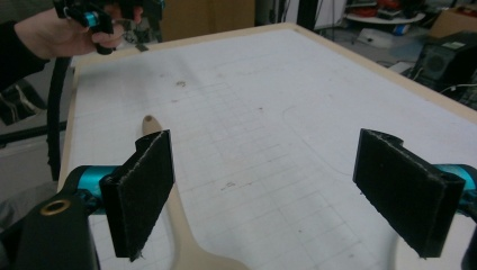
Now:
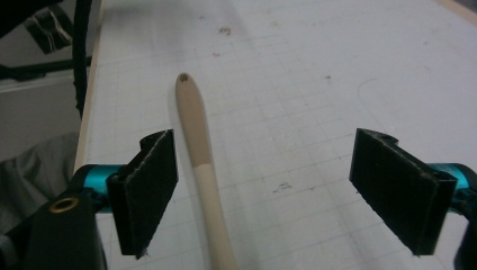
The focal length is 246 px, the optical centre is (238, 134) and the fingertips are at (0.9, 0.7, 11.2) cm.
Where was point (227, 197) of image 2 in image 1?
[186, 197]
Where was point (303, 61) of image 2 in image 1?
[241, 99]
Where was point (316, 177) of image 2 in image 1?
[253, 175]
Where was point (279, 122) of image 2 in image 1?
[224, 142]
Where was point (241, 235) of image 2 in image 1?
[199, 222]
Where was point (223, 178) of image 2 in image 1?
[182, 185]
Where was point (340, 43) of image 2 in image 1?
[269, 84]
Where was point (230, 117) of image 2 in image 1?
[186, 143]
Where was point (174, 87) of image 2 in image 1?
[141, 126]
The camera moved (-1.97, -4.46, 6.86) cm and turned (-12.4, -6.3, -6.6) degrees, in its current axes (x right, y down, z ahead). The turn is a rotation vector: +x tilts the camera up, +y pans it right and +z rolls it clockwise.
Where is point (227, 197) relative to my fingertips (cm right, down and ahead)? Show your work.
In image 1: (186, 197)
Lens distortion: small
Corrected for the turn = (186, 197) rotated by (12.4, 6.3, 6.6) degrees = (211, 137)
Parallax in y = 137 - 197 = -60 px
Pixels from centre = 137 - 134 = 3 px
Depth = (focal length × move down - pixels from centre × move ahead) / parallax = (246 × (-4.46) - 3 × 6.86) / (-60) = (-1097.16 - 20.58) / (-60) = -1117.74 / (-60) = 18.6 cm
Right of the camera = (x - centre x) × depth / focal length = (227 - 238) × 18.6 / 246 = -0.8 cm
Down from the camera = (y - centre y) × depth / focal length = (197 - 134) × 18.6 / 246 = 4.8 cm
Offset = (right, down, depth) - fingertips = (-0.8, 4.8, 18.6) - (0.9, 0.7, 11.2) = (-1.7, 4.1, 7.4) cm
Between the fingers? no
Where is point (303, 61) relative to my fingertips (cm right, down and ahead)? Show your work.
In image 1: (241, 99)
Lens distortion: small
Corrected for the turn = (241, 99) rotated by (12.4, 6.3, 6.6) degrees = (277, 44)
Parallax in x = 277 - 303 = -26 px
Pixels from centre = 277 - 238 = 39 px
Depth = (focal length × move right - pixels from centre × move ahead) / parallax = (246 × (-1.97) - 39 × 6.86) / (-26) = (-484.62 - 267.54) / (-26) = -752.16 / (-26) = 28.9 cm
Right of the camera = (x - centre x) × depth / focal length = (303 - 238) × 28.9 / 246 = 7.6 cm
Down from the camera = (y - centre y) × depth / focal length = (61 - 134) × 28.9 / 246 = -8.6 cm
Offset = (right, down, depth) - fingertips = (7.6, -8.6, 28.9) - (0.9, 0.7, 11.2) = (6.7, -9.3, 17.7) cm
Between the fingers? no
